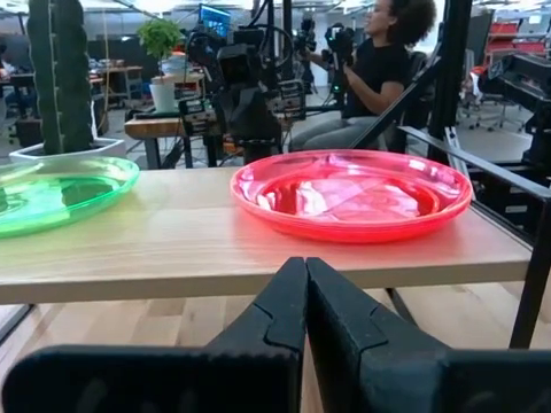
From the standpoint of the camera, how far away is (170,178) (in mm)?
355

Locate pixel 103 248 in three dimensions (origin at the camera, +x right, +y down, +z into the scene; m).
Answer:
(-0.104, 0.025, 0.223)

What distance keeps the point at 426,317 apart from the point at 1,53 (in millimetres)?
5744

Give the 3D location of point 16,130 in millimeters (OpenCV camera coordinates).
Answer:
(-3326, -980, 4728)

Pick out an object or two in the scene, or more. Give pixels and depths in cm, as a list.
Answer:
- pink-red plates (350, 196): 27.2 cm

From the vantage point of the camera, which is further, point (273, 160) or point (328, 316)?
point (273, 160)

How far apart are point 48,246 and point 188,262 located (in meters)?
0.094

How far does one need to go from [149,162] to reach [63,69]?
1.495m

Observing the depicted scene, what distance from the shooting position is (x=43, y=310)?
41.1 cm

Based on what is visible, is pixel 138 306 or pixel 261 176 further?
pixel 138 306

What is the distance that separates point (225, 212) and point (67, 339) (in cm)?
23.6

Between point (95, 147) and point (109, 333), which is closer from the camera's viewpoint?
point (109, 333)

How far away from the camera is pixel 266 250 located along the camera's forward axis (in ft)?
0.697

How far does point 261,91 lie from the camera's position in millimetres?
539

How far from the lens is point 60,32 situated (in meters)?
0.465

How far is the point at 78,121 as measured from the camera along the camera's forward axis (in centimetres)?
50.8

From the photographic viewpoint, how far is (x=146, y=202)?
29.6 cm

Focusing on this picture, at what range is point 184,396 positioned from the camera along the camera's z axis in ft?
0.114
